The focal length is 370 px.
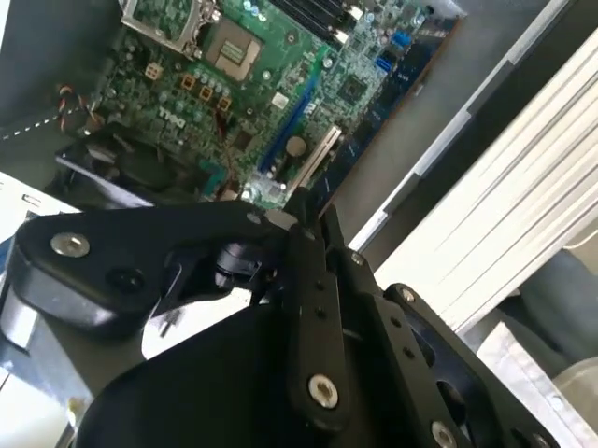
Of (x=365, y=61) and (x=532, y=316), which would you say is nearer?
(x=365, y=61)

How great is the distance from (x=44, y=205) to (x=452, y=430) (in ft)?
0.837

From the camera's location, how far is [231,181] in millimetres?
386

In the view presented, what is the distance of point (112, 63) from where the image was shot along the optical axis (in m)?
0.337

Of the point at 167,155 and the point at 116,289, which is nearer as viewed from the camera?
the point at 116,289

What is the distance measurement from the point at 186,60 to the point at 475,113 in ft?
0.831

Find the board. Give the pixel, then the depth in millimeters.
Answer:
[279, 104], 356 millimeters

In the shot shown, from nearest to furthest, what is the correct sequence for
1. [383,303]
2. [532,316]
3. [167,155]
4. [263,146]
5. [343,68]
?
[383,303]
[167,155]
[343,68]
[263,146]
[532,316]

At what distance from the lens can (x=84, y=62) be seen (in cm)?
30.1

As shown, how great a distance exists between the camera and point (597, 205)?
441 mm

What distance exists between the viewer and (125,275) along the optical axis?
0.234ft

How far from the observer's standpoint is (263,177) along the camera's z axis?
1.287 ft

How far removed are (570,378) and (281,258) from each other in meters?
0.668

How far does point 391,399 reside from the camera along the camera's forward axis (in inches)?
2.75

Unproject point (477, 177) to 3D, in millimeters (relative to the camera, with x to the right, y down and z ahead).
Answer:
(201, -51, 410)

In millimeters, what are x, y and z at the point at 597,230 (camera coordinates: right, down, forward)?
(584, 13, 714)

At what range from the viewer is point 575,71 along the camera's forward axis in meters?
0.358

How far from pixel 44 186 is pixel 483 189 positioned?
416mm
